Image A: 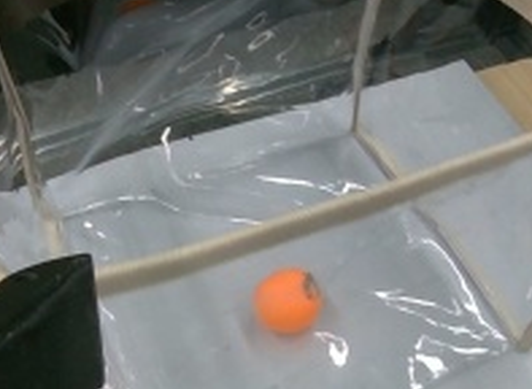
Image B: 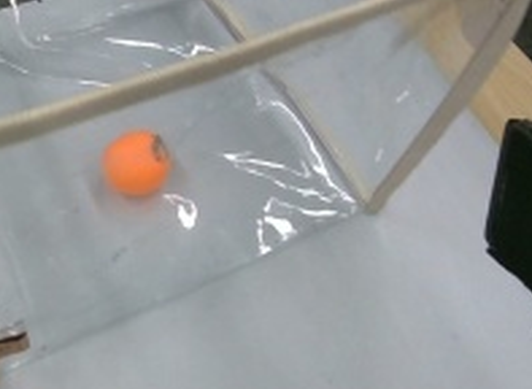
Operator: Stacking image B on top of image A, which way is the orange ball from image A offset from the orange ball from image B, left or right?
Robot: right
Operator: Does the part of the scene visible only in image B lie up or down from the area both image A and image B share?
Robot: down
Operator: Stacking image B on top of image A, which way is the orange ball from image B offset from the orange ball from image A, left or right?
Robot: left
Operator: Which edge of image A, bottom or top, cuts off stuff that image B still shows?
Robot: bottom
